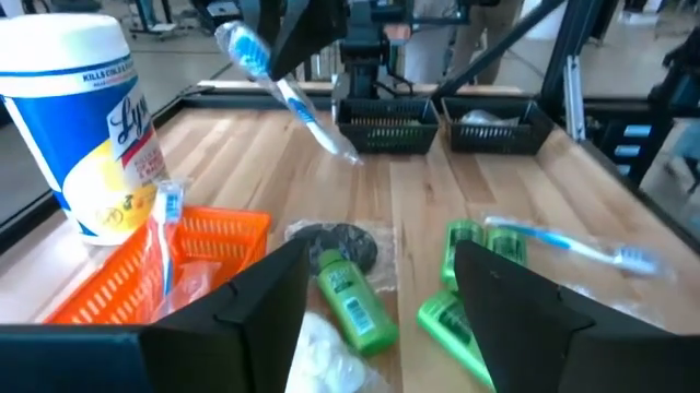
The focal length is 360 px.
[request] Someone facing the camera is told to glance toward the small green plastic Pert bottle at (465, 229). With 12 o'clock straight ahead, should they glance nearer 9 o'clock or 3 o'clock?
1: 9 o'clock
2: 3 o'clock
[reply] 1
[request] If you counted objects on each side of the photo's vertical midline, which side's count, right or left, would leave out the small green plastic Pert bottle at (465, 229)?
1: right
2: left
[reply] 2
